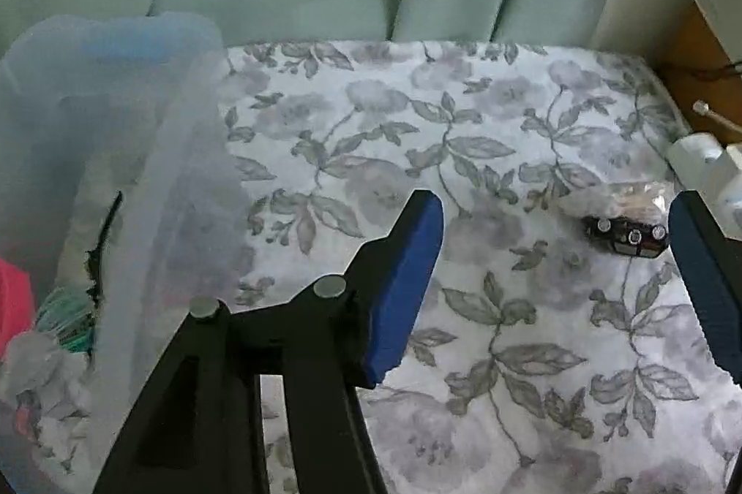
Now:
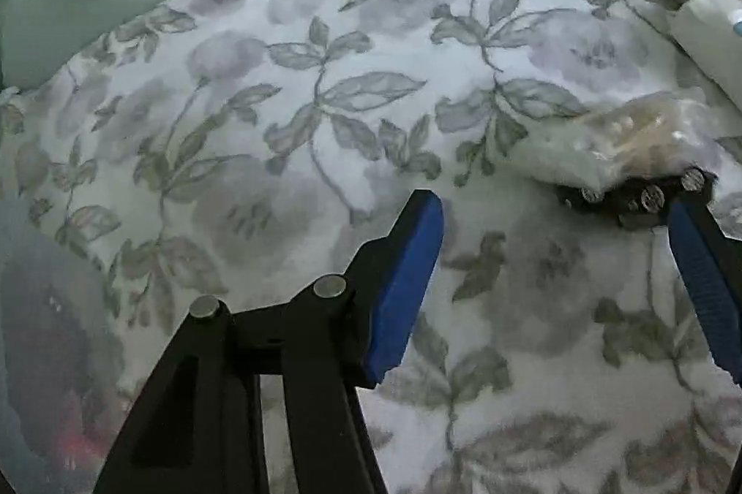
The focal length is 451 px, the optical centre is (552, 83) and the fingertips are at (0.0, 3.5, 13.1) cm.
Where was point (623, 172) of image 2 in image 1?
[623, 213]
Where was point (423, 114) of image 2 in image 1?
[511, 169]
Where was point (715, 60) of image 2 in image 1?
[689, 176]
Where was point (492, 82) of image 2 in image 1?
[554, 161]
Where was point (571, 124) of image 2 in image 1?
[603, 185]
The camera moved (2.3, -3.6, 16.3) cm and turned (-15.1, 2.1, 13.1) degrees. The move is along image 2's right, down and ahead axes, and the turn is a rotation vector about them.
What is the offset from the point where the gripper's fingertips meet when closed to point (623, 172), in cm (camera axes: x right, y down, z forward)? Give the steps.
Same point in image 1: (623, 213)
Lens distortion: small
Without the rotation = (623, 213) rotated by (15.1, -2.1, -13.1) degrees = (617, 75)
Parallax in y = 75 − 172 = -97 px
Pixels from centre = 75 − 83 = -8 px
Depth = (focal length × move down − pixels from centre × move ahead) ÷ parallax = (451 × (-3.6) − (-8) × 16.3) ÷ (-97) = (-1623.6 − (-130.4)) ÷ (-97) = -1493.2 ÷ (-97) = 15.4 cm
Right of the camera = (x − centre x) × depth ÷ focal length = (623 − 552) × 15.4 ÷ 451 = 2.4 cm
Down from the camera = (y − centre y) × depth ÷ focal length = (172 − 83) × 15.4 ÷ 451 = 3.0 cm
Offset = (right, down, depth) − fingertips = (2.4, 3.0, 15.4) − (0.0, 3.5, 13.1) = (2.4, -0.5, 2.3) cm
Is that point where the fingertips would close? no
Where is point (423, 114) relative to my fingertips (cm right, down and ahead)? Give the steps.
Same point in image 1: (511, 169)
Lens distortion: small
Without the rotation = (511, 169) rotated by (15.1, -2.1, -13.1) degrees = (502, 59)
Parallax in x = 502 − 423 = 79 px
Pixels from centre = 502 − 552 = -50 px
Depth = (focal length × move right − pixels from centre × move ahead) ÷ parallax = (451 × 2.3 − (-50) × 16.3) ÷ 79 = (1037.3 − (-815)) ÷ 79 = 1852.3 ÷ 79 = 23.4 cm
Right of the camera ≈ -7.0 cm
Down from the camera ≈ 1.6 cm
Offset = (right, down, depth) − fingertips = (-7.0, 1.6, 23.4) − (0.0, 3.5, 13.1) = (-7.0, -1.9, 10.3) cm
Is that point where the fingertips would close? no
